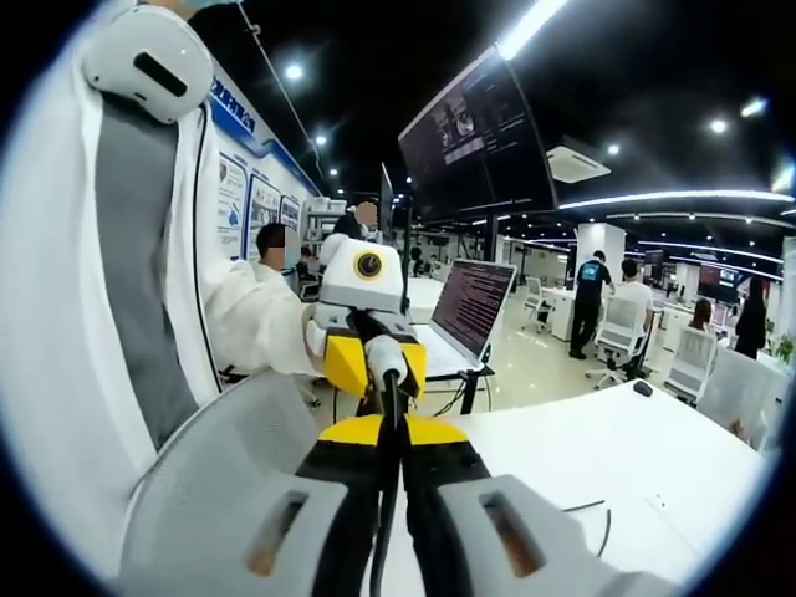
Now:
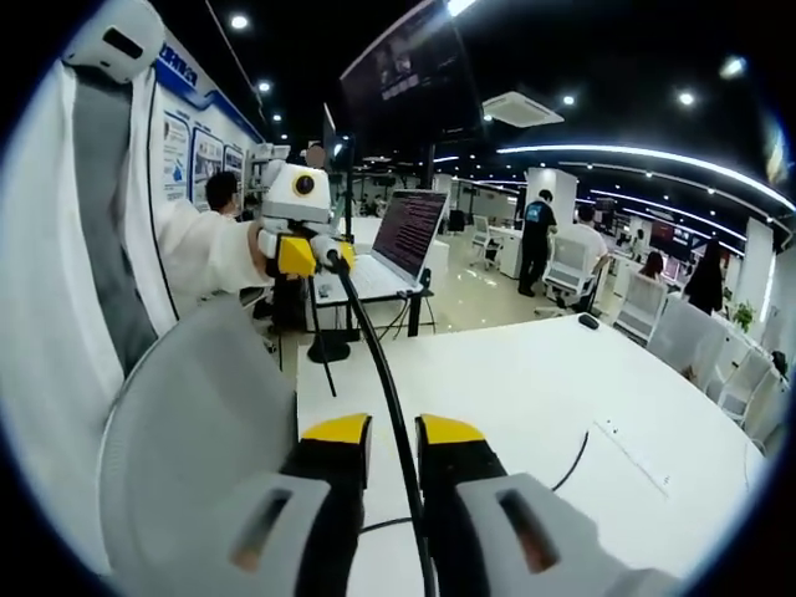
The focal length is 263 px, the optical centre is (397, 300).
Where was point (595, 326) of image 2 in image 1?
[648, 393]
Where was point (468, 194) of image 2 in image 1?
[519, 254]
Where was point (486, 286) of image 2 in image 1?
[537, 348]
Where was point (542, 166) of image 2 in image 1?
[591, 221]
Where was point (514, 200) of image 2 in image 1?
[564, 258]
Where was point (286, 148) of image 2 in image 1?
[342, 203]
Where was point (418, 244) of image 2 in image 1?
[481, 320]
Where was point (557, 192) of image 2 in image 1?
[607, 248]
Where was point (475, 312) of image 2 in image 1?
[526, 378]
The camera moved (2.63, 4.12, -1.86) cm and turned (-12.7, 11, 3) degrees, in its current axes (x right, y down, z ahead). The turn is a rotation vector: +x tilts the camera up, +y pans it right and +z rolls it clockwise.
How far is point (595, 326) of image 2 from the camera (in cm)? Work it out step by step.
In image 1: (648, 393)
Lens distortion: too large to triangulate
Estimated depth ≈ 82.9 cm
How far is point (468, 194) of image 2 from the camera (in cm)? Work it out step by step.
In image 1: (519, 254)
Lens distortion: too large to triangulate
Estimated depth ≈ 517.8 cm
